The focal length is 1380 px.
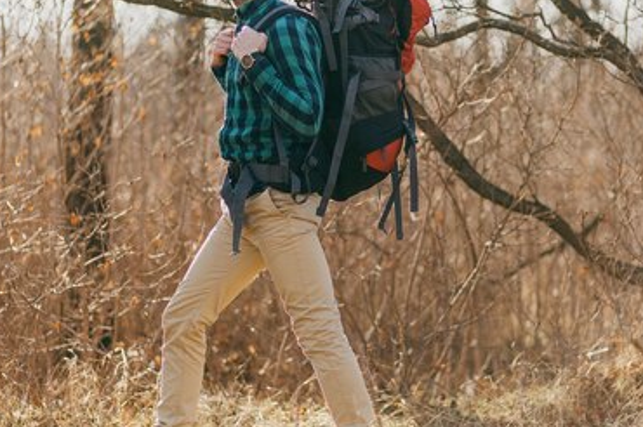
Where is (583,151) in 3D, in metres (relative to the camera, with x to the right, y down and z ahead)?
(1.98, -0.47, 10.33)

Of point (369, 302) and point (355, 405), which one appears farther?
point (369, 302)

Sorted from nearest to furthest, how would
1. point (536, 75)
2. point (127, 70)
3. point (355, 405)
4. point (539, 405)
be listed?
point (355, 405) < point (539, 405) < point (536, 75) < point (127, 70)

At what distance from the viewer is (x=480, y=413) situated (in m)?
6.55

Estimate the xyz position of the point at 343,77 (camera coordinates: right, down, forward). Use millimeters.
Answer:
(68, -425, 4282)

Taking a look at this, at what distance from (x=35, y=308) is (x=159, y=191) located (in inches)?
85.2

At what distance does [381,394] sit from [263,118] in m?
2.79

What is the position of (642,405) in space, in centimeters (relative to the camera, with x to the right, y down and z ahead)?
(143, 86, 612)

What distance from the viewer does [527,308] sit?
10038 mm

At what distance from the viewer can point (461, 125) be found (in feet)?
25.0

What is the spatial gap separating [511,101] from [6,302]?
9.59 ft

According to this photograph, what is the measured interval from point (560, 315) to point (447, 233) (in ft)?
4.24

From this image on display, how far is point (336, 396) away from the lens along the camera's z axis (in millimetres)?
4394

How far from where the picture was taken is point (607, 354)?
6.96 m

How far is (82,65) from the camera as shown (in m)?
7.32

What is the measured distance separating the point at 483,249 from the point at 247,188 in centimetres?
314

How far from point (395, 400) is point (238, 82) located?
9.26ft

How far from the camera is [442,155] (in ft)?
23.4

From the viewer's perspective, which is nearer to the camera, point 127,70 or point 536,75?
point 536,75

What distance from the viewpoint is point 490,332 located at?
9835mm

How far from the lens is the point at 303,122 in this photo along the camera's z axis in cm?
415

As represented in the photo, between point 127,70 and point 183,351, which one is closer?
point 183,351

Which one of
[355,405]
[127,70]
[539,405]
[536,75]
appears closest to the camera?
[355,405]
